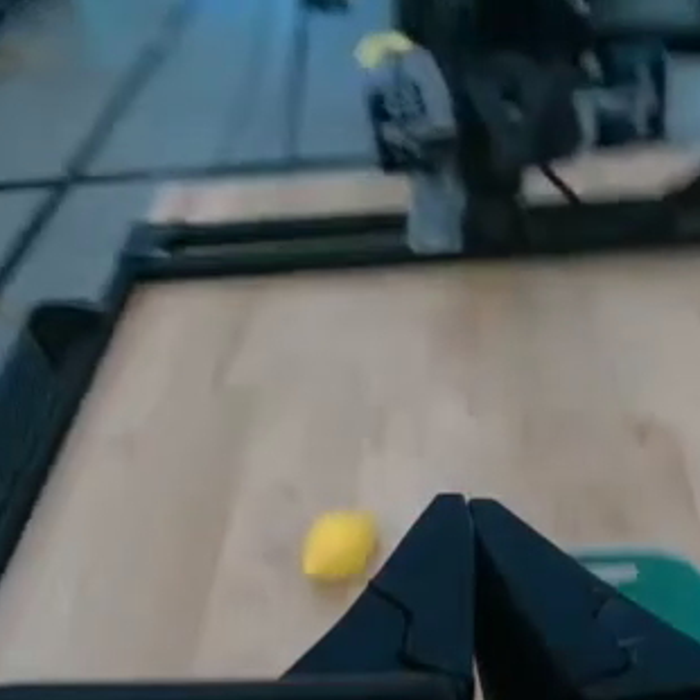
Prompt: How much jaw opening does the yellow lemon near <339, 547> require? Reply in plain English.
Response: Just about 45 mm.

